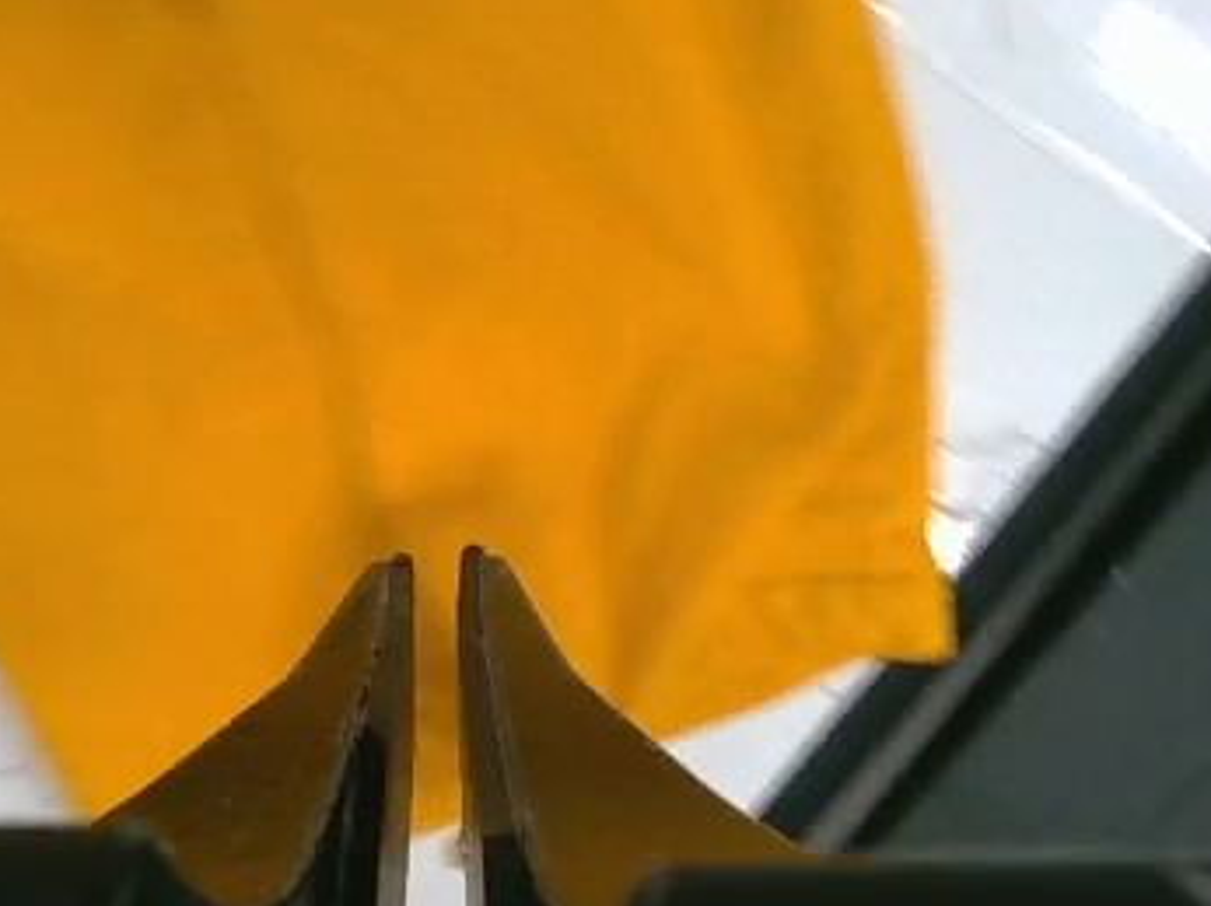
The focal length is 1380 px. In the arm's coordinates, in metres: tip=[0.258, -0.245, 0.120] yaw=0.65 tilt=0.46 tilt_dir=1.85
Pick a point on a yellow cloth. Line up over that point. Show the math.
Yellow cloth: at (274, 5)
Where the gripper would land: (331, 263)
Error right in the picture ≈ -0.008 m
Error up in the picture ≈ 0.045 m
Picture right, in the arm's axes = (cos(yaw), sin(yaw)) = (cos(0.65), sin(0.65)) = (0.796, 0.605)
Picture up, in the arm's axes = (-sin(yaw), cos(yaw)) = (-0.605, 0.796)
Move = error right · picture right + error up · picture up = -0.008 · (0.796, 0.605) + 0.045 · (-0.605, 0.796) = (-0.034, 0.031) m
New position = tip + move = (0.258, -0.245) + (-0.034, 0.031) = (0.224, -0.214) m
Distance to move = √((-0.034)² + 0.031²) = 0.046 m
Lined up already (within 0.02 m)? 0.046 ≥ 0.02, so no
